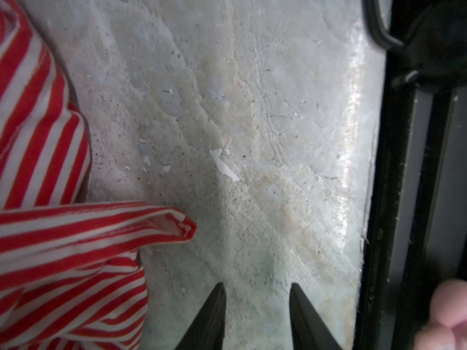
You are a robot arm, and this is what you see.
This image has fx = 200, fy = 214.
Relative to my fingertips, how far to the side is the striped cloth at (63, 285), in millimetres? Estimate: 99 millimetres to the left.
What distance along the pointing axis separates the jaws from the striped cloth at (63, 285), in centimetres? That'd be 0.7 centimetres.
